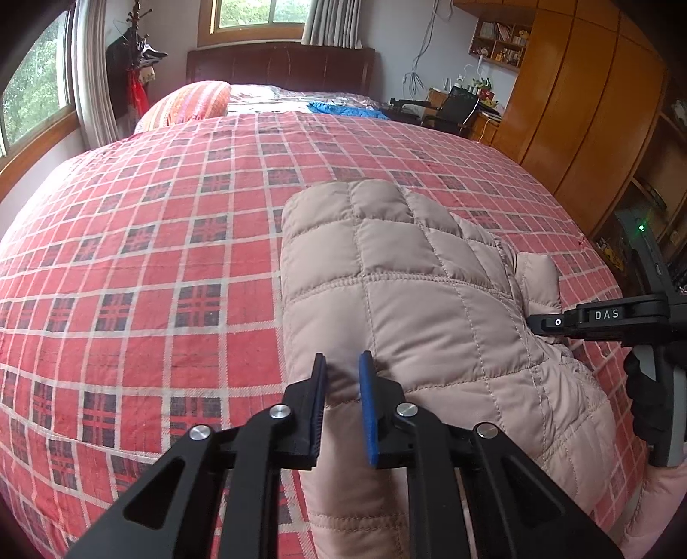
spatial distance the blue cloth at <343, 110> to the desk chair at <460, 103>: 42.7 inches
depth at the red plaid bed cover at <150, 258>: 8.6 inches
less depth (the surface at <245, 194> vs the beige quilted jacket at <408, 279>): The beige quilted jacket at <408, 279>
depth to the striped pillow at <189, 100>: 35.2 inches
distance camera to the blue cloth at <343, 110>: 52.7 inches
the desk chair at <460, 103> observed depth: 62.7 inches
